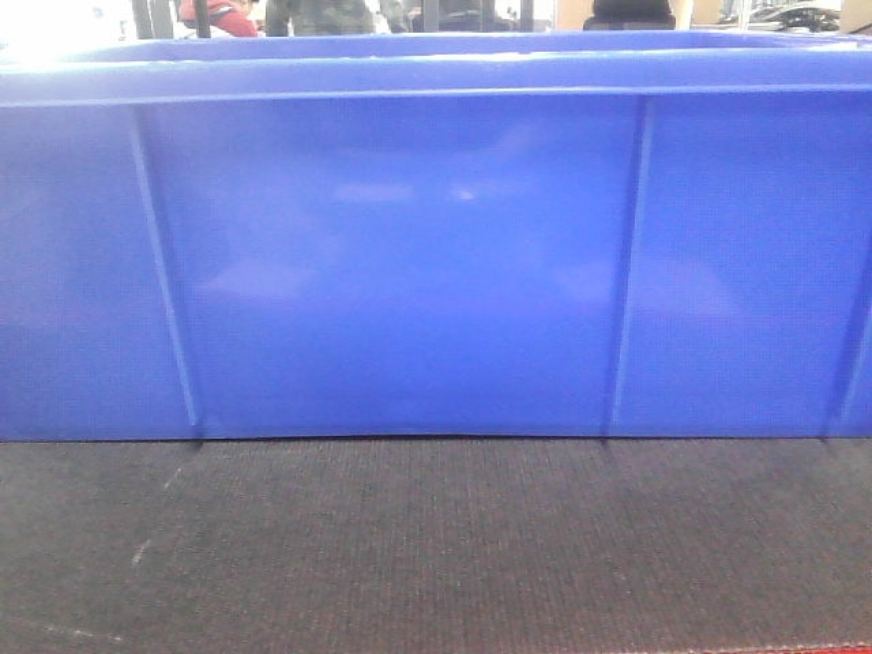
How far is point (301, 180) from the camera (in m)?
0.27
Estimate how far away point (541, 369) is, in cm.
30.1
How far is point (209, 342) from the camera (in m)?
0.30
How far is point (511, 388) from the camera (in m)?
0.31
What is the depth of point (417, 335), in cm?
29.5
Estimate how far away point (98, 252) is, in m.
0.29
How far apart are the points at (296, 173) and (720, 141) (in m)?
0.17
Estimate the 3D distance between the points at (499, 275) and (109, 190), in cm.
16.4
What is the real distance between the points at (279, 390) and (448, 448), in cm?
8.4
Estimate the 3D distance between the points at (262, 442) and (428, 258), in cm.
12.5
